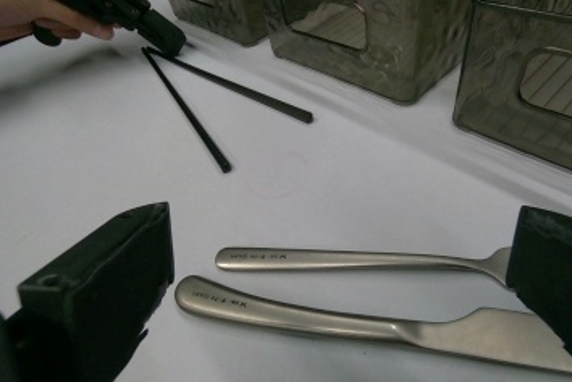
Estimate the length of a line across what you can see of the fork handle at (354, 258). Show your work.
Actual size: about 12.4 cm
Opposite edges: (215, 258), (472, 258)
Apparent size = 472 - 215 = 257 px
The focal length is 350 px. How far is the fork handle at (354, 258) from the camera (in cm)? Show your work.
Distance from the camera = focal length * actual size / apparent size = 350 * 12.4 / 257 = 16.9 cm
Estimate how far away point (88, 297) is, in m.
0.06
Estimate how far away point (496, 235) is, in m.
0.17
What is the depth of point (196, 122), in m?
0.27
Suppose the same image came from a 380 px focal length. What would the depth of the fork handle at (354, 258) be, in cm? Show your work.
Distance from the camera = focal length * actual size / apparent size = 380 * 12.4 / 257 = 18.3 cm
